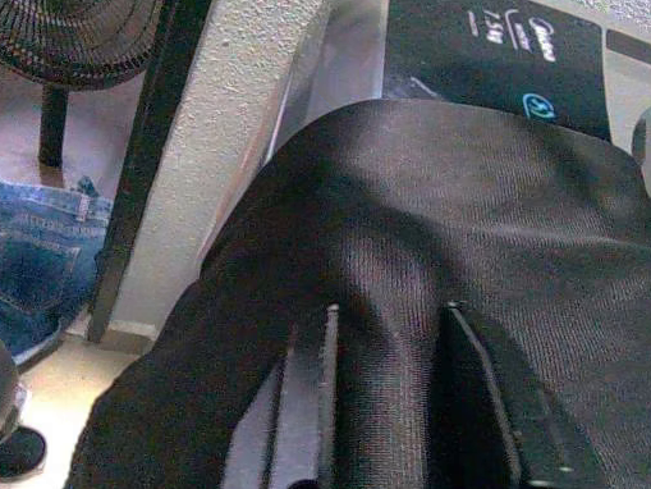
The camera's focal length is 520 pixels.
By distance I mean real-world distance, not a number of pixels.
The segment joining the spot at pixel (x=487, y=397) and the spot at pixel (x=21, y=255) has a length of 82.3 centimetres.
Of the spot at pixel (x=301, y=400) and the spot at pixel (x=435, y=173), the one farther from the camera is the spot at pixel (x=435, y=173).
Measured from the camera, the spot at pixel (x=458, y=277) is 11.9 centimetres away.
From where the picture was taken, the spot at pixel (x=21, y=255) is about 75.7 centimetres away.
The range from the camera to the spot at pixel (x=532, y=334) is 10.8 centimetres.
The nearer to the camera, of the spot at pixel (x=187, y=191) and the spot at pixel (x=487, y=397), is the spot at pixel (x=487, y=397).
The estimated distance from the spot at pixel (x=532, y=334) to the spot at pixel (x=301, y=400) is 5.7 centimetres.
